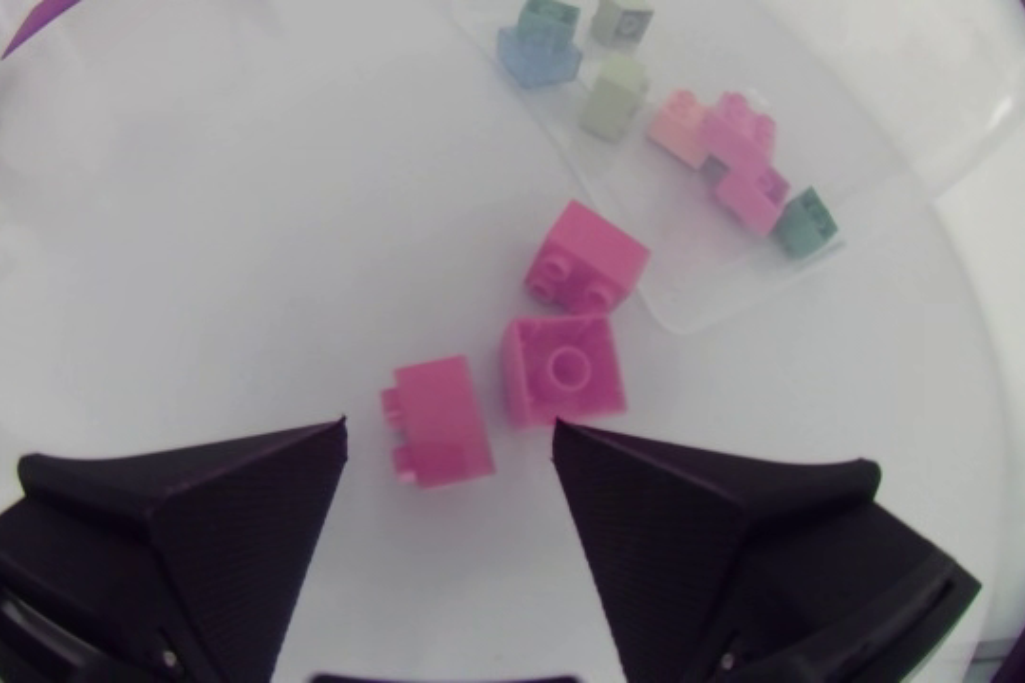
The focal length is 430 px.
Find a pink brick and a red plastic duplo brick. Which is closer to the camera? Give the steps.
Pink brick: at (445, 456), depth ≈ 10.1 cm
Red plastic duplo brick: at (559, 350), depth ≈ 12.4 cm
Compare the depths: 10.1 < 12.4
Answer: pink brick
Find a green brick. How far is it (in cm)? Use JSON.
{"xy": [803, 230], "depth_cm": 15.5}
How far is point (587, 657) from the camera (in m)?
0.106
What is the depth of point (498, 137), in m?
0.180
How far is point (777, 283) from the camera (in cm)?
16.7
